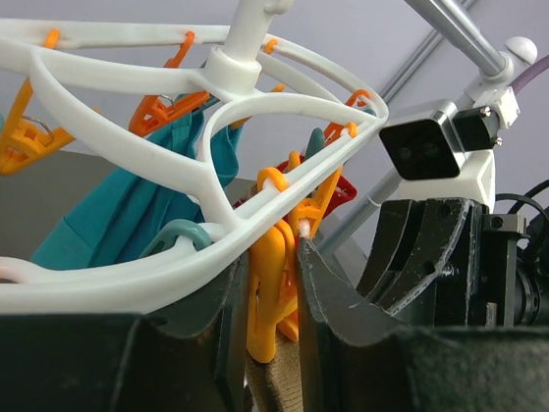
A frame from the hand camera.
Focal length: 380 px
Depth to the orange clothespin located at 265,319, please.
144 millimetres
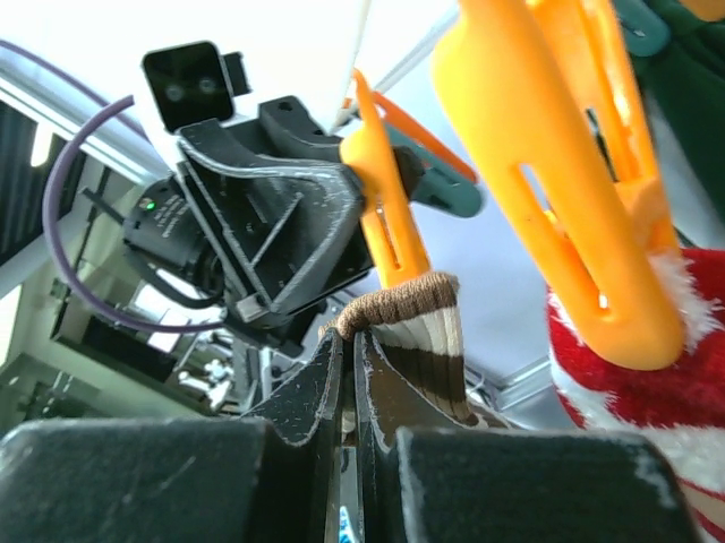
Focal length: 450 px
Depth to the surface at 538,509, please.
30 millimetres
